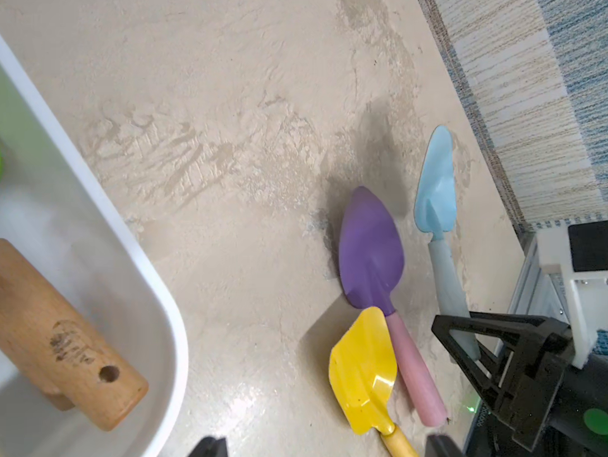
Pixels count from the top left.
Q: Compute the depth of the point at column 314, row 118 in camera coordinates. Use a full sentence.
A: In this image, the depth of the point at column 314, row 118 is roughly 31.9 centimetres.
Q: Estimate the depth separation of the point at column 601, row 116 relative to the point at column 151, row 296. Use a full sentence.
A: Along the depth axis, the point at column 601, row 116 lies beyond the point at column 151, row 296 by 29.5 centimetres.
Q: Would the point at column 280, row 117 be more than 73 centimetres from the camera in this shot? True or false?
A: false
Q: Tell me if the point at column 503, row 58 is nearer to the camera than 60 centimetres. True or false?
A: true
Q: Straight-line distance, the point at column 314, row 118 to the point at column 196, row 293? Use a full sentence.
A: A string stretched from the point at column 314, row 118 to the point at column 196, row 293 would measure 16.8 centimetres.
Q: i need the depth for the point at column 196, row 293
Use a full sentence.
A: Along the camera's viewing axis, the point at column 196, row 293 is 23.4 centimetres out.
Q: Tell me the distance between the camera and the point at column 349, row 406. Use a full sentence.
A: The estimated depth of the point at column 349, row 406 from the camera is 27.7 centimetres.
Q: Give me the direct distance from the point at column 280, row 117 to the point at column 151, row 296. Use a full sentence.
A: As the crow flies, the point at column 280, row 117 to the point at column 151, row 296 is 18.0 centimetres.
